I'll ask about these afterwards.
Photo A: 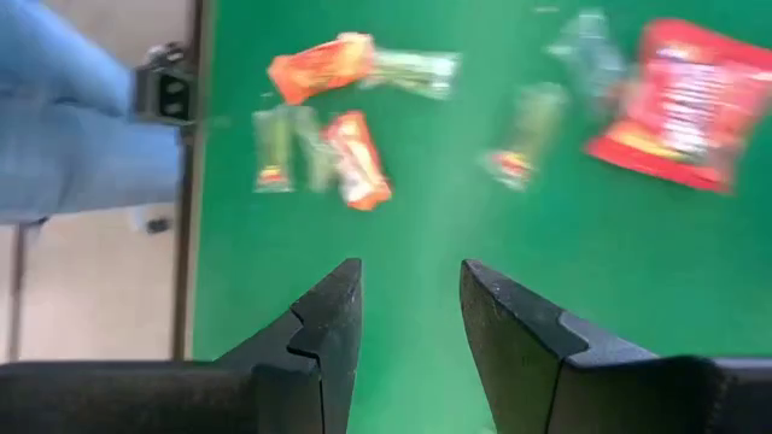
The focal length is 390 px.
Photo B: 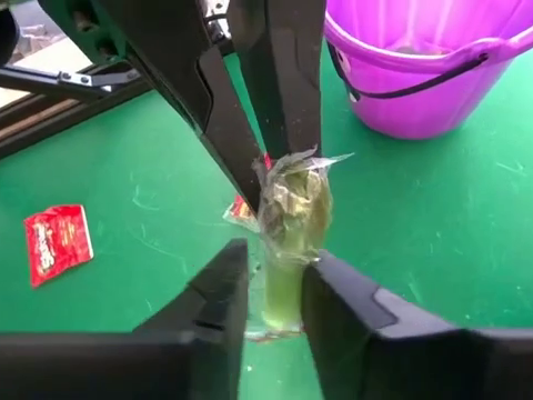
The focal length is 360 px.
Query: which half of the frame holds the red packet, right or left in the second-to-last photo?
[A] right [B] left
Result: A
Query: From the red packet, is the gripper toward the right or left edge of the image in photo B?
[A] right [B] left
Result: A
